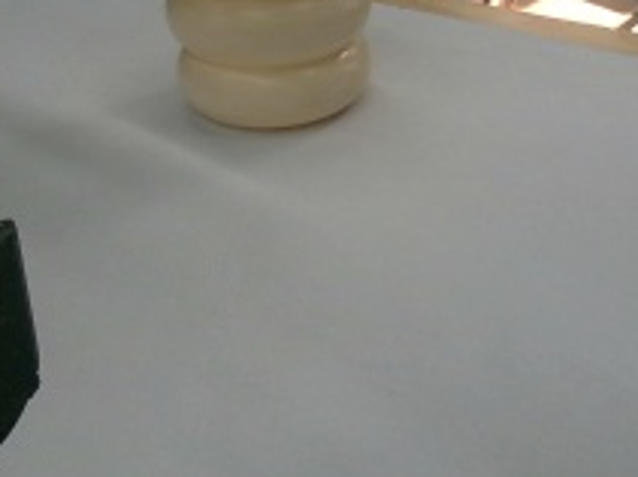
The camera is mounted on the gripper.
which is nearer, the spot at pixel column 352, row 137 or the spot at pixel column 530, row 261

the spot at pixel column 530, row 261

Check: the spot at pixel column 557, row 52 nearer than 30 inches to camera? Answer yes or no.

yes

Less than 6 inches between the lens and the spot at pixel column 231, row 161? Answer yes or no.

no

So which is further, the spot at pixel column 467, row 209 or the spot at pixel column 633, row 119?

the spot at pixel column 633, row 119

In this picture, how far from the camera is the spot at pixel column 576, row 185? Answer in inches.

around 11.2 inches

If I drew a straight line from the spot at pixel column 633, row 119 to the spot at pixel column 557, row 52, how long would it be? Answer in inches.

around 3.6 inches

